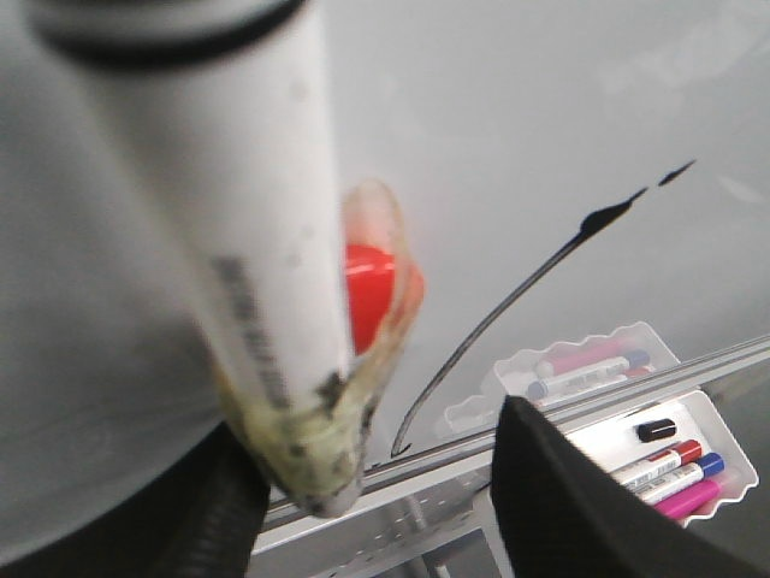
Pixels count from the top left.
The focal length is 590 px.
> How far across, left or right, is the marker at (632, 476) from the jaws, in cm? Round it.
Probably 20 centimetres to the right.
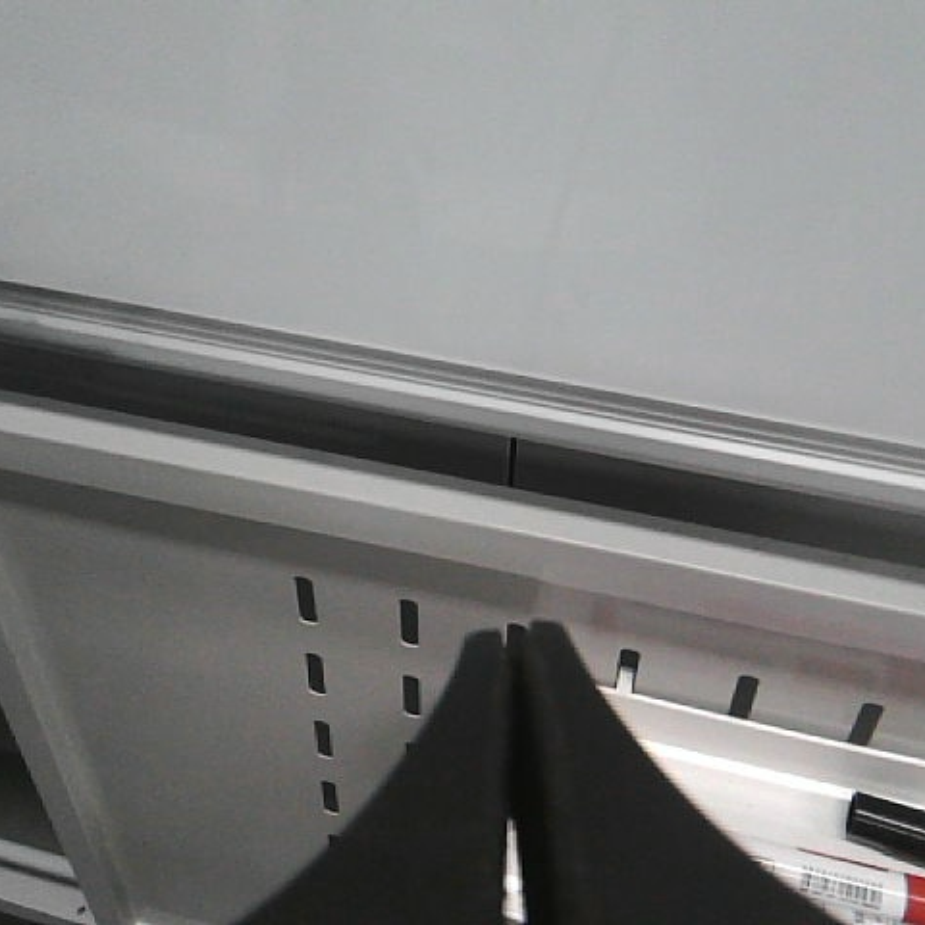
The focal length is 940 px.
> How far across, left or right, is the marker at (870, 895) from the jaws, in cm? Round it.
Probably 11 centimetres to the right.
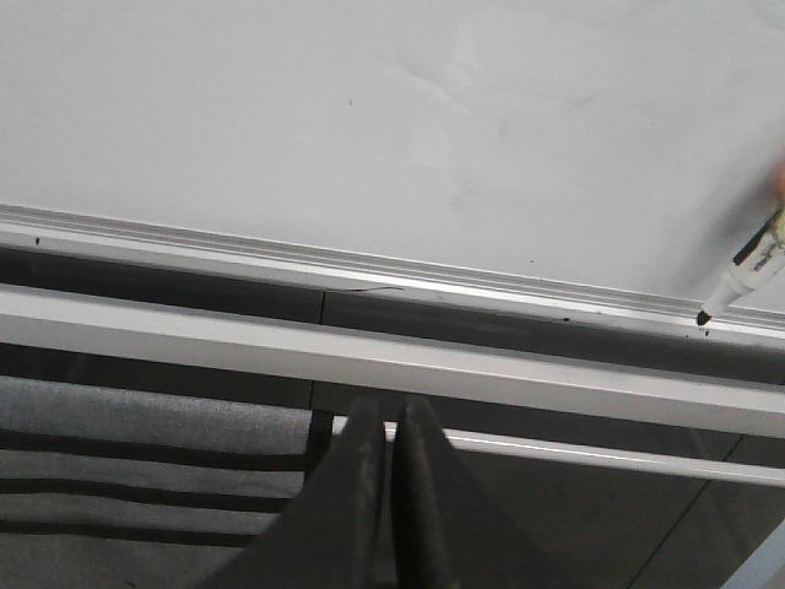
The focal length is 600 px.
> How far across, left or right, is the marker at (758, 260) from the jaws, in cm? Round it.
Probably 14 centimetres to the right.
